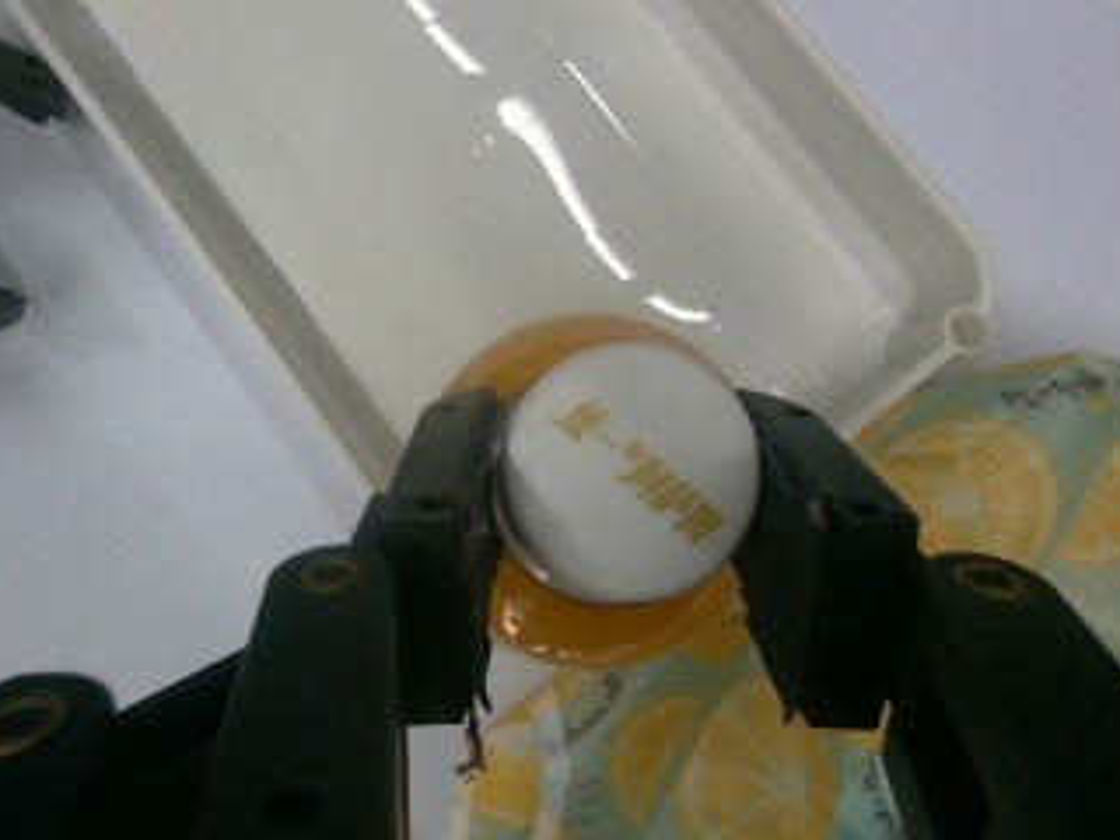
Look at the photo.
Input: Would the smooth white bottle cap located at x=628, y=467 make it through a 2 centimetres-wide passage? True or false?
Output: false
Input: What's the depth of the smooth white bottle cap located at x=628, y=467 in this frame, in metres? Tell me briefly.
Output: The smooth white bottle cap located at x=628, y=467 is at a depth of 0.09 metres.
